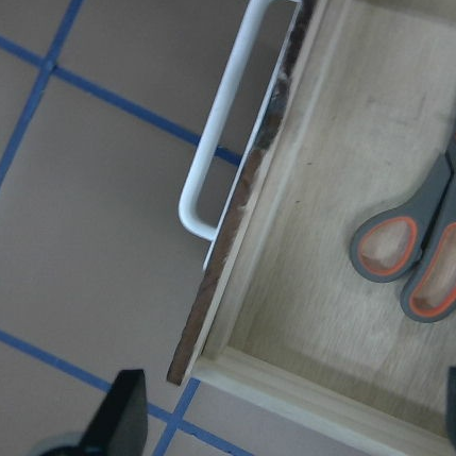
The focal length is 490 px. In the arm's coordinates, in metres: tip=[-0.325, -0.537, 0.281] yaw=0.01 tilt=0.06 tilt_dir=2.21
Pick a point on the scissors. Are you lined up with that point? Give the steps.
Scissors: at (429, 235)
Spot straight below the gripper: (283, 273)
Error right in the picture ≈ 0.094 m
Error up in the picture ≈ 0.027 m
Picture right, in the arm's axes = (cos(yaw), sin(yaw)) = (cos(0.01), sin(0.01)) = (1.000, 0.010)
Picture up, in the arm's axes = (-sin(yaw), cos(yaw)) = (-0.010, 1.000)
Move = error right · picture right + error up · picture up = 0.094 · (1.000, 0.010) + 0.027 · (-0.010, 1.000) = (0.094, 0.028) m
Target = tip + move = (-0.325, -0.537) + (0.094, 0.028) = (-0.231, -0.509) m
Length of the move = √(0.094² + 0.028²) = 0.098 m
Lined up (within 0.02 m)? 0.098 ≥ 0.02, so no
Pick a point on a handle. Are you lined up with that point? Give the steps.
Handle: at (441, 280)
Spot straight below the gripper: (283, 273)
Error right in the picture ≈ 0.103 m
Error up in the picture ≈ -0.002 m
Picture right, in the arm's axes = (cos(yaw), sin(yaw)) = (cos(0.01), sin(0.01)) = (1.000, 0.010)
Picture up, in the arm's axes = (-sin(yaw), cos(yaw)) = (-0.010, 1.000)
Move = error right · picture right + error up · picture up = 0.103 · (1.000, 0.010) + (-0.002) · (-0.010, 1.000) = (0.103, -0.001) m
Target = tip + move = (-0.325, -0.537) + (0.103, -0.001) = (-0.222, -0.538) m
Length of the move = √(0.103² + (-0.001)²) = 0.103 m
Lined up (within 0.02 m)? 0.103 ≥ 0.02, so no
